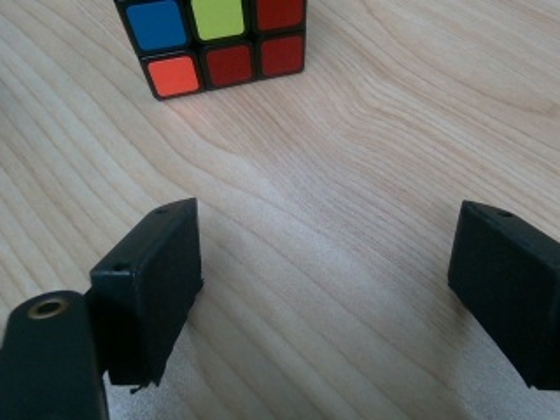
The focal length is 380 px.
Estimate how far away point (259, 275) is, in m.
0.10
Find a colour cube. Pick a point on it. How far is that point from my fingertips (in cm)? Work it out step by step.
Where the fingertips would meet: pixel (318, 231), depth ≈ 11.2 cm
Colour cube: pixel (212, 44), depth ≈ 12.2 cm
Ahead = object depth - fingertip depth = 12.2 - 11.2 = 1.0 cm
Right of the fingertips ≈ -3.3 cm
Down from the fingertips ≈ -6.0 cm
Distance = √(ahead² + right² + down²) = √(1.0² + (-3.3)² + (-6.0)²) = 6.9 cm
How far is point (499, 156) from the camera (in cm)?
12.4
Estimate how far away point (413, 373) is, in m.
0.09
